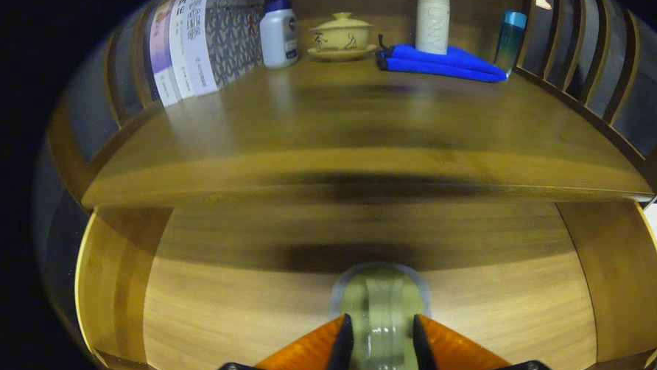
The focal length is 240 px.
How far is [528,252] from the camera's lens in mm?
163

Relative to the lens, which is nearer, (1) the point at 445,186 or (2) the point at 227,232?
(1) the point at 445,186

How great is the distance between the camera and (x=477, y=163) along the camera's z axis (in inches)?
4.10

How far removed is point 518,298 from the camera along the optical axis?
0.14 metres

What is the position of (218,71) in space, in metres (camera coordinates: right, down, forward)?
(-0.135, -0.153, 0.227)

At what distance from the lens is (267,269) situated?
0.638 feet

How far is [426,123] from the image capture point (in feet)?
0.45

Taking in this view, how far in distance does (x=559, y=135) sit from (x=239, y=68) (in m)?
0.36

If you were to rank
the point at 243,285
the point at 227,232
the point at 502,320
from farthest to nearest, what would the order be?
the point at 227,232
the point at 243,285
the point at 502,320

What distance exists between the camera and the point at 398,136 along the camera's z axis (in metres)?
0.13

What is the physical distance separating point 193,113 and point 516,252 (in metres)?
0.35

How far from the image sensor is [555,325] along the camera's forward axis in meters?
0.10

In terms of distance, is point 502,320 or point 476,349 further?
point 502,320

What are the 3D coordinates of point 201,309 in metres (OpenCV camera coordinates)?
(-0.127, 0.122, 0.173)

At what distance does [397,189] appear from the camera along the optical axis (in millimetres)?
100

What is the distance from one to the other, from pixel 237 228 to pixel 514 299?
27.3cm

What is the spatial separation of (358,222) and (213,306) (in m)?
0.17

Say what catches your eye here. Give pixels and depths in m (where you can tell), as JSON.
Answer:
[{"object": "wooden drawer", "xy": [213, 312], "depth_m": 0.171}, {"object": "teal bottle", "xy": [510, 39]}, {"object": "folded blue cloth", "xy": [445, 63], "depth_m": 0.204}, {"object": "white pump bottle", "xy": [432, 13]}, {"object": "saucer", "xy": [342, 55], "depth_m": 0.251}, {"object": "countertop stand books", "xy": [187, 39]}]
